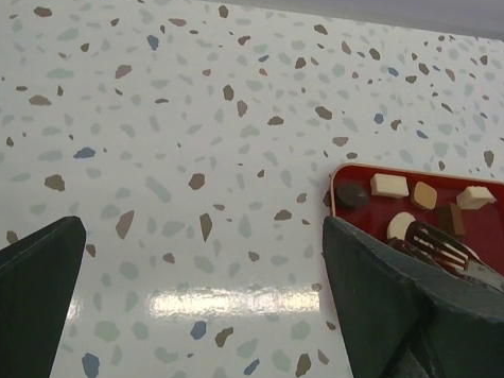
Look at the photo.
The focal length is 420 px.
Operator: To center the gripper on the red rectangular tray seen at (499,230), go left or right? Reply in plain English.
Robot: The answer is right.
Operator: left or right for the chocolate seen at (350,195)
Reply in plain English.
Robot: I'm going with right.
Operator: What's the approach-axis offset to the chocolate seen at (350,195) from the fingertips in cm? Reply in plain English.
Robot: About 16.6 cm, forward only.
Operator: How far does the red rectangular tray seen at (499,230) lie from the point of view of this shot in cm? Reply in plain English.
Robot: Depth: 45.7 cm.
